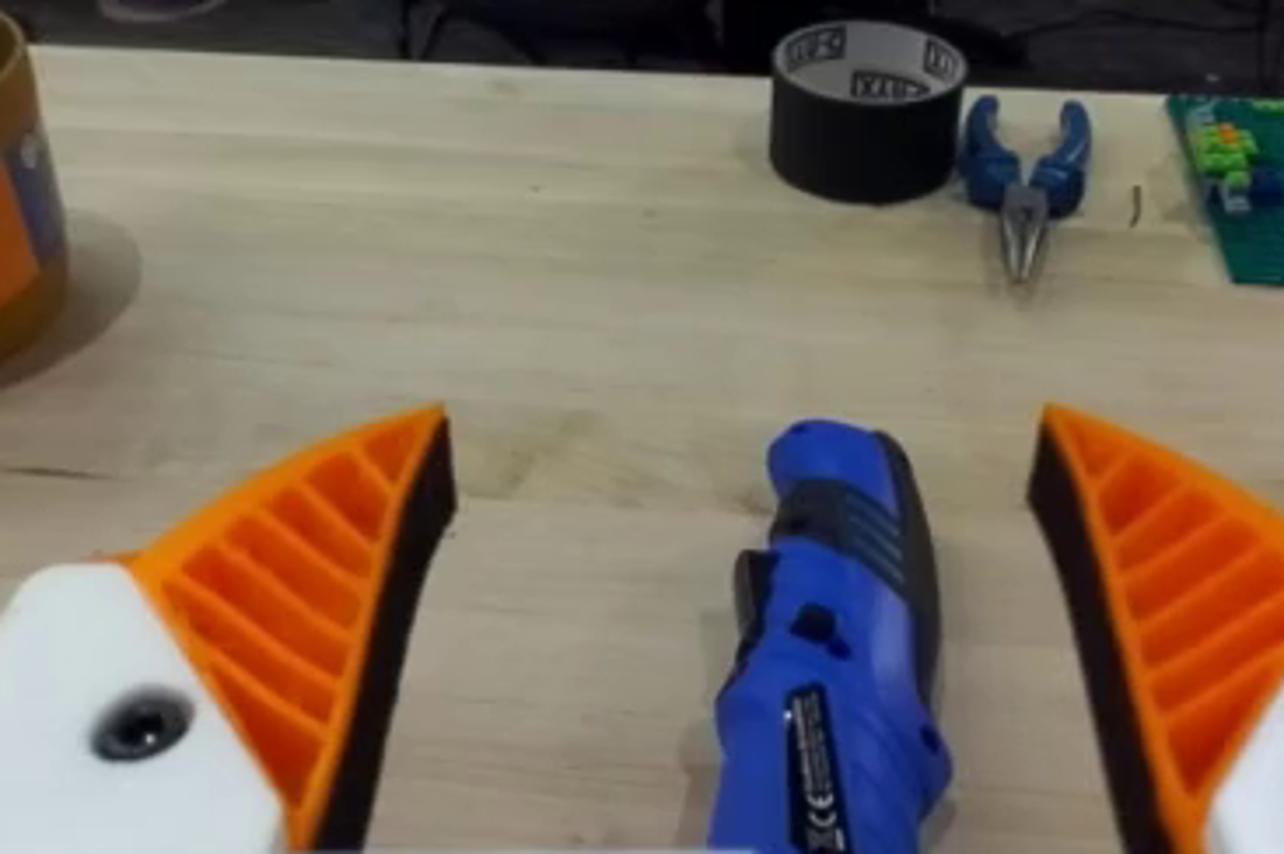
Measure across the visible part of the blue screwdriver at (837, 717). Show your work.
Real size ≈ 5.3 cm
Edge pixels: (714, 711), (935, 723)
Size in the image = √((935 - 714)² + (723 - 711)²) = 221 px
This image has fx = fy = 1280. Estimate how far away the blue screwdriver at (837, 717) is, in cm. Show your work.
Distance = focal length · real size / size in the image = 1280 · 5.3 / 221 = 30.7 cm
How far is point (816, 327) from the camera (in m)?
0.493
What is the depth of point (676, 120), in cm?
62.4
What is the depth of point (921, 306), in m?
0.506
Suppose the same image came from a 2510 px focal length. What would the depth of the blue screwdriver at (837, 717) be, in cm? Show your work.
Distance = focal length · real size / size in the image = 2510 · 5.3 / 221 = 60.2 cm
